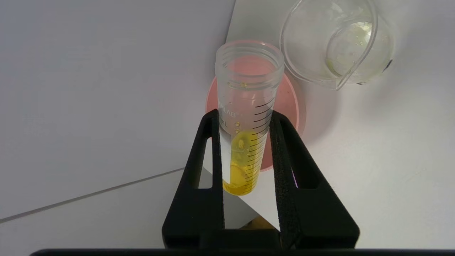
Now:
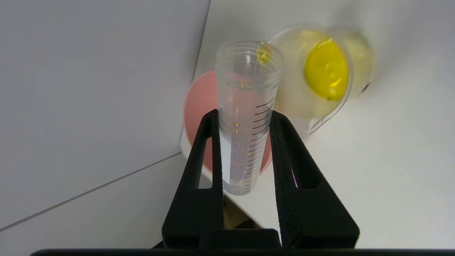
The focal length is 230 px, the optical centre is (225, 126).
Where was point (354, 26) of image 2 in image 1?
[370, 10]
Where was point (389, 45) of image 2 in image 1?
[407, 21]
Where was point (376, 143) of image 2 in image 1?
[407, 121]
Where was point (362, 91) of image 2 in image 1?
[384, 68]
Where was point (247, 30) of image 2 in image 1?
[266, 32]
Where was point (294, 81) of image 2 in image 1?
[315, 71]
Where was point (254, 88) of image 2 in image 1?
moved
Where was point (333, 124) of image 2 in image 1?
[358, 108]
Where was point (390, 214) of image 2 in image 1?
[435, 202]
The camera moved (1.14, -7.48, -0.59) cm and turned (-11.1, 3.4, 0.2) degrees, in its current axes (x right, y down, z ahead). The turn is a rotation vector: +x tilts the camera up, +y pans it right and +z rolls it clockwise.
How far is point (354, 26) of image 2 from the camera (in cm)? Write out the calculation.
In image 1: (370, 10)
Lens distortion: small
Corrected for the turn = (370, 10) rotated by (11.1, -3.4, -0.2) degrees = (368, -47)
Parallax in y = -47 - 26 = -73 px
Pixels from centre = -47 - 126 = -173 px
Depth = (focal length * move down - pixels from centre * move ahead) / parallax = (230 * (-7.48) - (-173) * (-0.59)) / (-73) = (-1720.4 - 102.07) / (-73) = -1822.47 / (-73) = 25.0 cm
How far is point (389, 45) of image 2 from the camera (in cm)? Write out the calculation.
In image 1: (407, 21)
Lens distortion: small
Corrected for the turn = (407, 21) rotated by (11.1, -3.4, -0.2) degrees = (404, -33)
Parallax in y = -33 - 45 = -78 px
Pixels from centre = -33 - 126 = -159 px
Depth = (focal length * move down - pixels from centre * move ahead) / parallax = (230 * (-7.48) - (-159) * (-0.59)) / (-78) = (-1720.4 - 93.81) / (-78) = -1814.21 / (-78) = 23.3 cm
